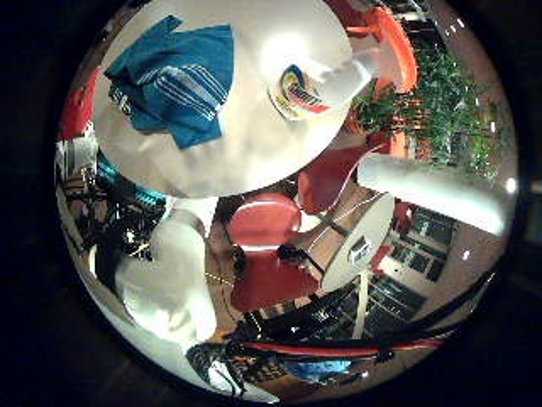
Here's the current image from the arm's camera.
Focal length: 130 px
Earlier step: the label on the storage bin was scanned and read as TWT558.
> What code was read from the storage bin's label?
The code read from the storage bin's label was TWT558.
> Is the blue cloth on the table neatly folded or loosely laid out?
The blue cloth is loosely laid out on the table.
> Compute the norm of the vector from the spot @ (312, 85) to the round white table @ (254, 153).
188 millimeters
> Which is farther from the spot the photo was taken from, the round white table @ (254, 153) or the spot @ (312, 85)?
the round white table
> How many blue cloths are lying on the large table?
Just one.
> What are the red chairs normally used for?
They are normally used for sitting on.
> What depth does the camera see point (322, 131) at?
366 millimeters
